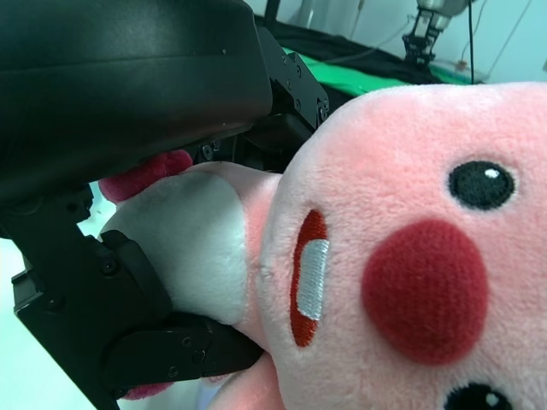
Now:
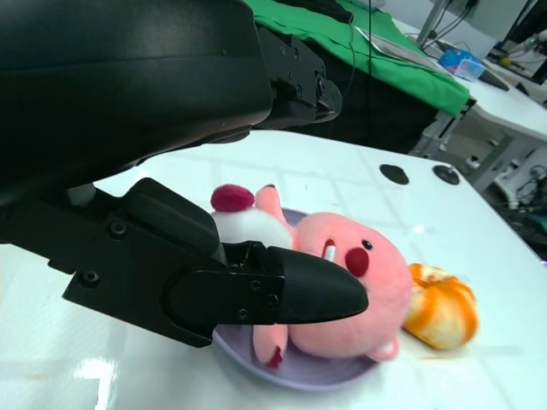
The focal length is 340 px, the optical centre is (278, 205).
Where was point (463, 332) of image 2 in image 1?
out of view
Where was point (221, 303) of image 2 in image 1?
on the gripper
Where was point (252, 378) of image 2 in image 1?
out of view
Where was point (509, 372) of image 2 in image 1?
out of view
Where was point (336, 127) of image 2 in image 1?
hidden
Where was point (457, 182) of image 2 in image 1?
out of view
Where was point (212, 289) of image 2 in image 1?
on the gripper
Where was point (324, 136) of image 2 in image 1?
hidden
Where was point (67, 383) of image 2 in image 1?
out of view
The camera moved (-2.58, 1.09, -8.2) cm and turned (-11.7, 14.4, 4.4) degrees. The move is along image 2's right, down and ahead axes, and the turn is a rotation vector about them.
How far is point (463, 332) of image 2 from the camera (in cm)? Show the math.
In image 1: out of view, so can't triangulate
Depth ≈ 33.4 cm
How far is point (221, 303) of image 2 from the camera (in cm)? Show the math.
In image 1: it moves with the camera, so can't triangulate
Depth ≈ 10.0 cm
